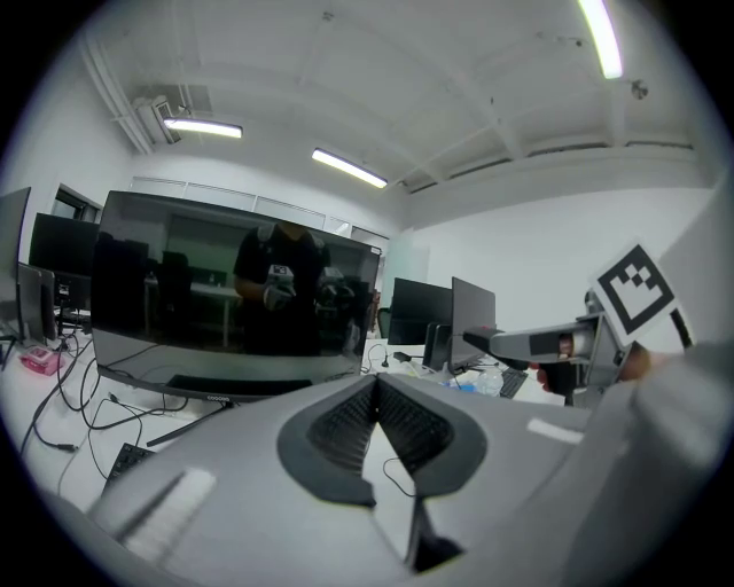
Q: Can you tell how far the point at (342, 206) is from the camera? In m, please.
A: 2.884m.
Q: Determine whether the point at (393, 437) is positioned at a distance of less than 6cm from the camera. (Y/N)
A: N.
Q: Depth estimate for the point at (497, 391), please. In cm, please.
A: 35.5cm.
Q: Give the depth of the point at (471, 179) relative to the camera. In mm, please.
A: 2318mm.
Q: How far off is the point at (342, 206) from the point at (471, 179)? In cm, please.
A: 228.0cm.
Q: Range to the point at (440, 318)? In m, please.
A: 1.067m.
